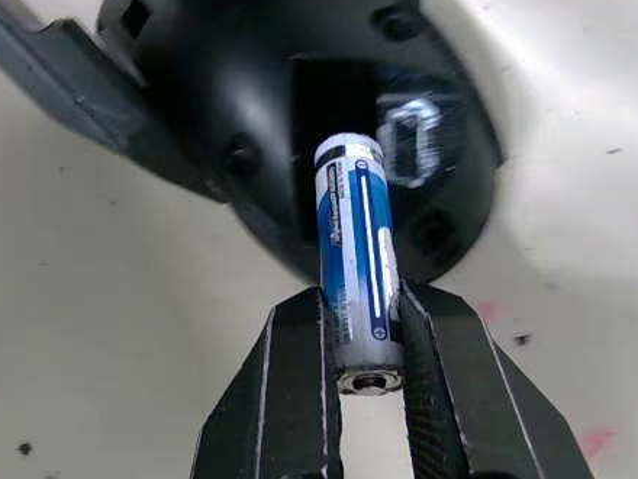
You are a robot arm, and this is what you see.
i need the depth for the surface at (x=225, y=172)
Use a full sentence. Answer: From the lens, the surface at (x=225, y=172) is about 0.124 meters away.
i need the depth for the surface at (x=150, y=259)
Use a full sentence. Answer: From the lens, the surface at (x=150, y=259) is about 0.144 meters away.
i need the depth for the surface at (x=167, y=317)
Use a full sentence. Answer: From the lens, the surface at (x=167, y=317) is about 0.141 meters away.
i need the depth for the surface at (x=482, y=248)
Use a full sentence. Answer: From the lens, the surface at (x=482, y=248) is about 0.132 meters away.
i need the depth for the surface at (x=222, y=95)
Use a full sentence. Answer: From the lens, the surface at (x=222, y=95) is about 0.121 meters away.
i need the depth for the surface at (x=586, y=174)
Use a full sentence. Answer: From the lens, the surface at (x=586, y=174) is about 0.132 meters away.
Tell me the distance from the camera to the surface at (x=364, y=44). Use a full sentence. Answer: The distance from the camera to the surface at (x=364, y=44) is 0.117 meters.
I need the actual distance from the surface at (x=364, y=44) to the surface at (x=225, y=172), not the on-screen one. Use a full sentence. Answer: Between the surface at (x=364, y=44) and the surface at (x=225, y=172), the distance is 0.039 meters.
